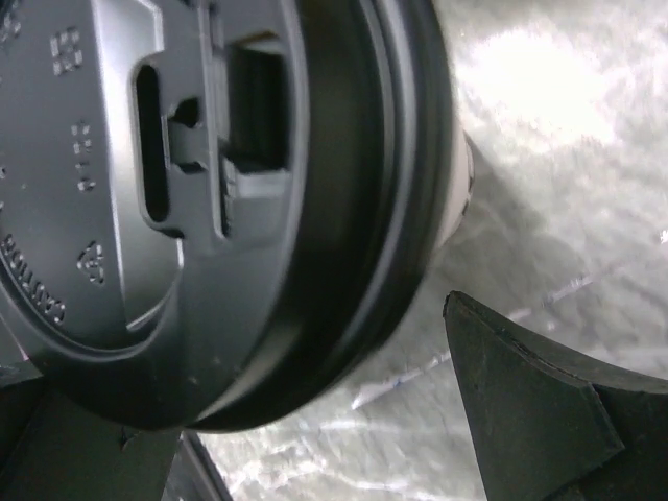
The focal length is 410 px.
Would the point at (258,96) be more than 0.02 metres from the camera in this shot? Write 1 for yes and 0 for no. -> 1
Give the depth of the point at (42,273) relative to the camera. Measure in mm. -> 69 millimetres
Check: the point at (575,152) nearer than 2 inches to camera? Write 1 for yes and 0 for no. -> 0
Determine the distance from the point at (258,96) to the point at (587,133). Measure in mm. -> 122 millimetres
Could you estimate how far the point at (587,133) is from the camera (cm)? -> 12.9 centimetres
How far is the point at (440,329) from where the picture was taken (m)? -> 0.159 metres
